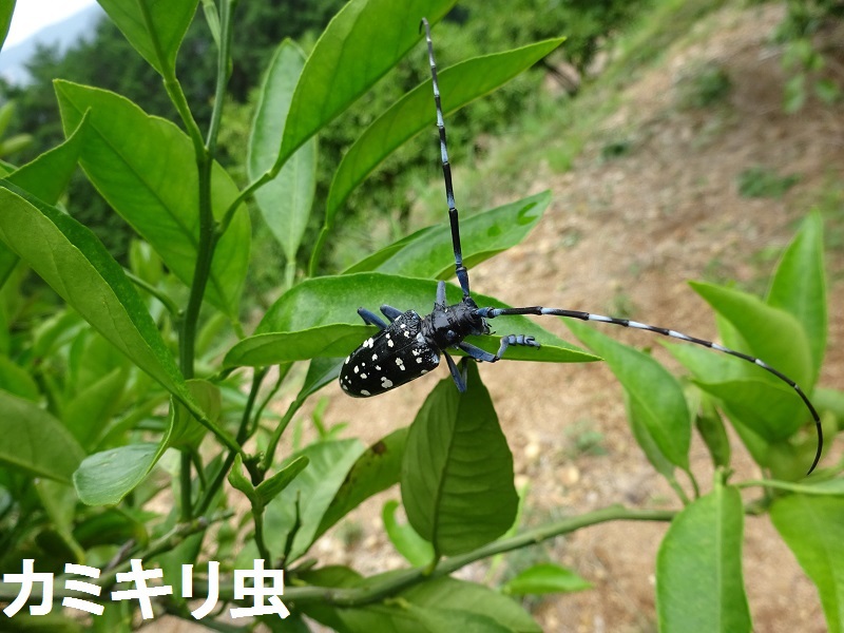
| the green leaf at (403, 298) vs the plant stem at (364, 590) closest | the green leaf |
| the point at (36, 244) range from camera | 12.1 cm |
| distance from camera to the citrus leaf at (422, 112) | 16.6 cm |
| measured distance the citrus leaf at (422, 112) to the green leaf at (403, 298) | 4.3 cm |
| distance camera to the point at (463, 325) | 19.3 cm |
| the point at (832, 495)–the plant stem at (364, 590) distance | 9.5 cm |
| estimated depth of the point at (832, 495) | 17.0 cm |
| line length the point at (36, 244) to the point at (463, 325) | 9.7 cm |
